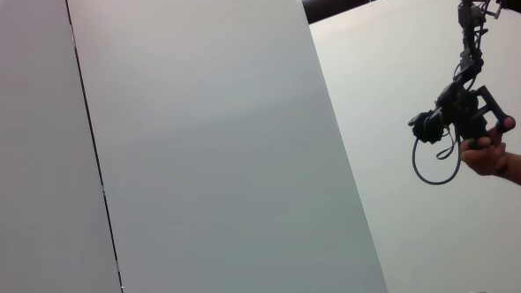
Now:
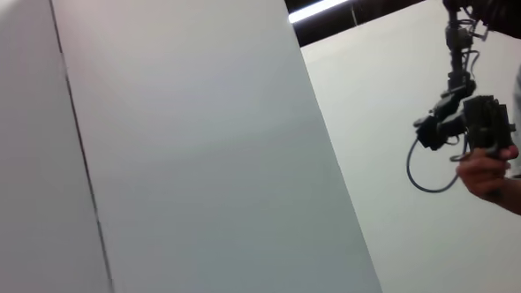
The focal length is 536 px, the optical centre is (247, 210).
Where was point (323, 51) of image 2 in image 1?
[334, 28]
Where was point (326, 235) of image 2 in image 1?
[328, 208]
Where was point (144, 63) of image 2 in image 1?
[151, 34]
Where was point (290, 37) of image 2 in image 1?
[298, 10]
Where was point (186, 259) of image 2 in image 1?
[190, 230]
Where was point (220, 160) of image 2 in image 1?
[225, 133]
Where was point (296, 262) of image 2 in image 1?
[298, 235]
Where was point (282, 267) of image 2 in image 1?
[284, 240]
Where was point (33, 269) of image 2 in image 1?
[41, 235]
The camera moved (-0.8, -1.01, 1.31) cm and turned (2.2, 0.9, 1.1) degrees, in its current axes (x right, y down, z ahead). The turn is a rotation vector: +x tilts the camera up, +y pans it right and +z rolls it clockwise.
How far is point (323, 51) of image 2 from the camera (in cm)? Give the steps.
In image 1: (334, 28)
Lens distortion: small
Corrected for the turn = (334, 28) rotated by (-2.2, -0.9, -1.1) degrees = (321, 50)
Disparity in x = 321 - 323 = -2 px, too small to triangulate
Depth ~ 306.3 cm
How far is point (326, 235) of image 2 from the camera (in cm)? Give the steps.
In image 1: (328, 208)
Lens distortion: small
Corrected for the turn = (328, 208) rotated by (-2.2, -0.9, -1.1) degrees = (320, 227)
Disparity in y = 227 - 235 = -8 px, too small to triangulate
Depth ~ 83.5 cm
